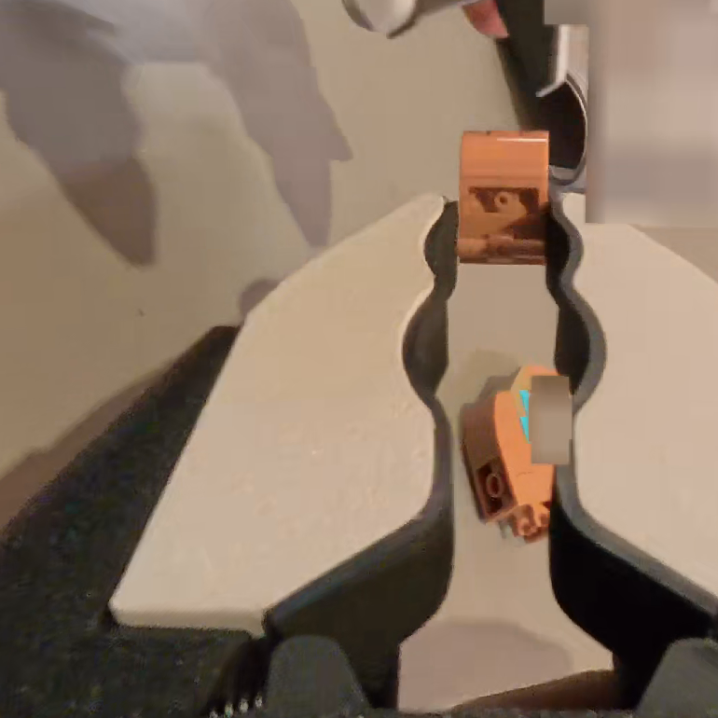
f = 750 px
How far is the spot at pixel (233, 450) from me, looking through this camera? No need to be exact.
8 cm
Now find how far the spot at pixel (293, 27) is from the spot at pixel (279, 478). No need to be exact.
23 cm
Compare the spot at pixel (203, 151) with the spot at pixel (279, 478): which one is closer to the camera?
the spot at pixel (279, 478)
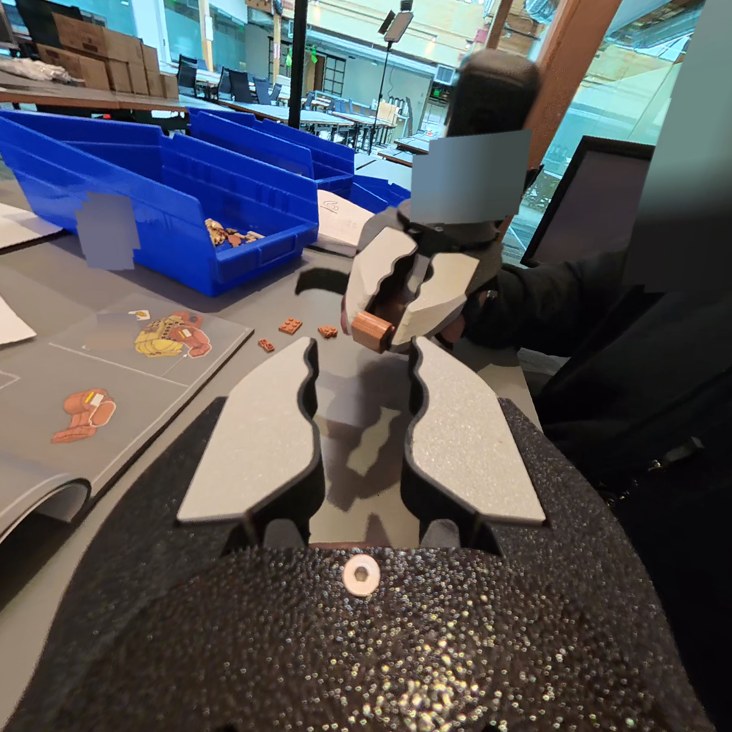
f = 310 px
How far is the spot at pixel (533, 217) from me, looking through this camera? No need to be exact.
412 cm
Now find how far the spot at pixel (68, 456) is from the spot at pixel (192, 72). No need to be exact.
632 cm
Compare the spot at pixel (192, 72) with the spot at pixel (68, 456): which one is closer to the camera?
the spot at pixel (68, 456)
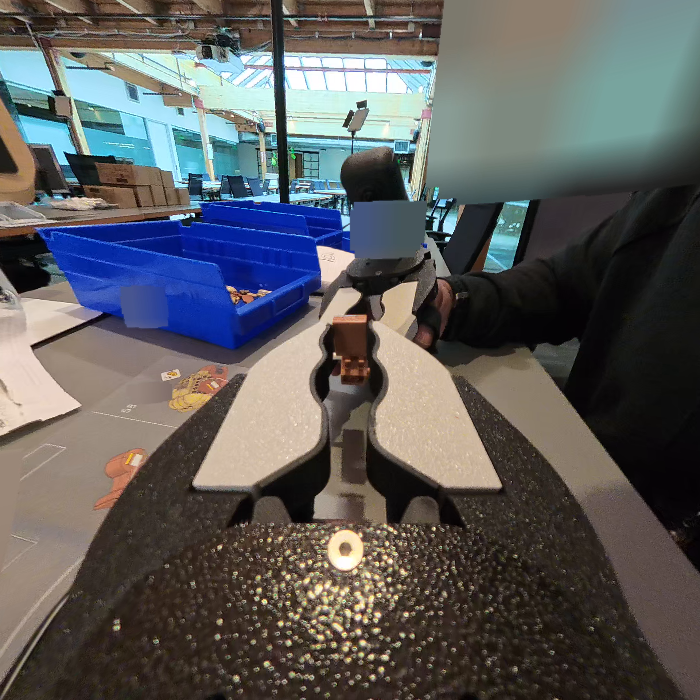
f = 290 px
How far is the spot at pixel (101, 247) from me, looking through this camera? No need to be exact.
33 cm
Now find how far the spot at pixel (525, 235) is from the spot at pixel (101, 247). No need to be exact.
97 cm
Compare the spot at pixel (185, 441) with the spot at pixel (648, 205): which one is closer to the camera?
the spot at pixel (185, 441)
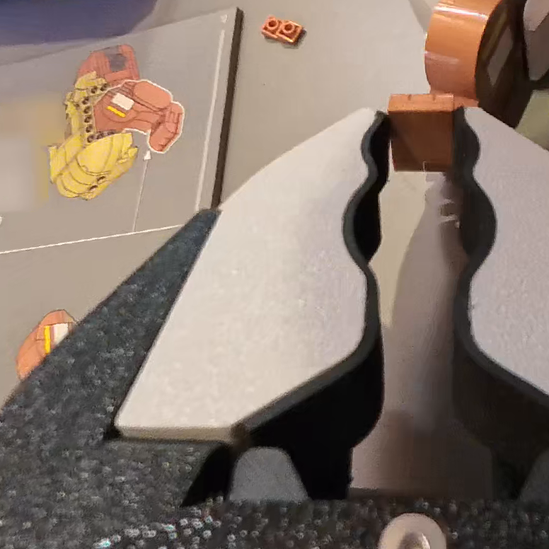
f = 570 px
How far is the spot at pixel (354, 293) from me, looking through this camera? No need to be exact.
8 cm
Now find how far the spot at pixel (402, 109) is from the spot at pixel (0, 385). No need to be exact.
17 cm
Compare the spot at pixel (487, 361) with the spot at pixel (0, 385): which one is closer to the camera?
the spot at pixel (487, 361)
